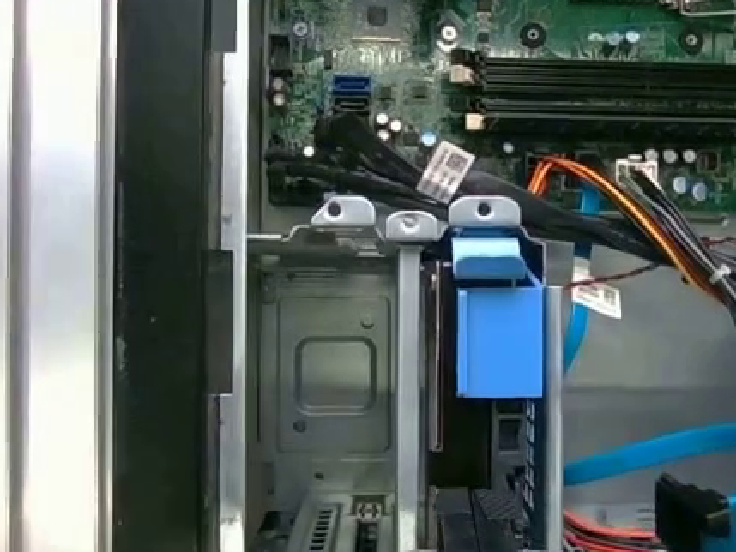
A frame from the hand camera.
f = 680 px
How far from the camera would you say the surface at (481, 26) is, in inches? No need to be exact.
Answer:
12
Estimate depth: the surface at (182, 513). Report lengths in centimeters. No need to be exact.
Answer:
15
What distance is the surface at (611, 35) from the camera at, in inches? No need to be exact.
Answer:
12
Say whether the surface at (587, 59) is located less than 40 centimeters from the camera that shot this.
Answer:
yes
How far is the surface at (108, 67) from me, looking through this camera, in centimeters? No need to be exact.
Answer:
33
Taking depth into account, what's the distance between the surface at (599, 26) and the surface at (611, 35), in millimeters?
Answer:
10
